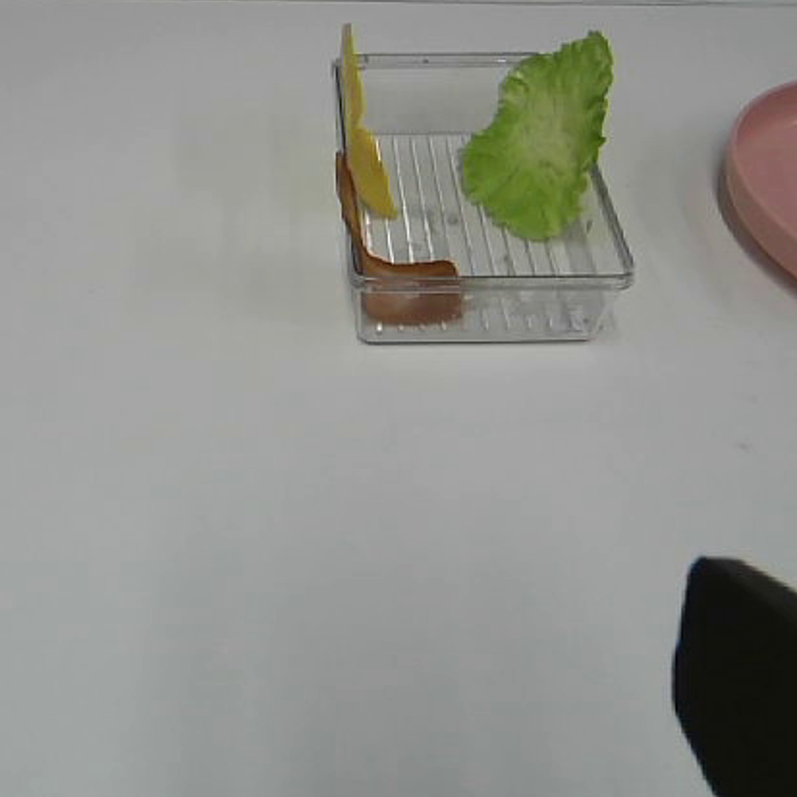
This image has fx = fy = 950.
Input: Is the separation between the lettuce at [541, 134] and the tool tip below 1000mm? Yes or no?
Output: Yes
